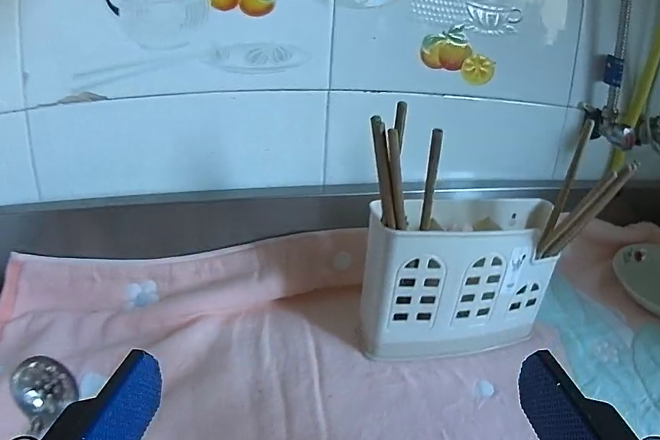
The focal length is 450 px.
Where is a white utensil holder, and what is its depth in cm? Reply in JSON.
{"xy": [437, 291], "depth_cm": 38.7}
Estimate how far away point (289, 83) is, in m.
0.440
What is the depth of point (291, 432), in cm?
33.4
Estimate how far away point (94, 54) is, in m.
0.371
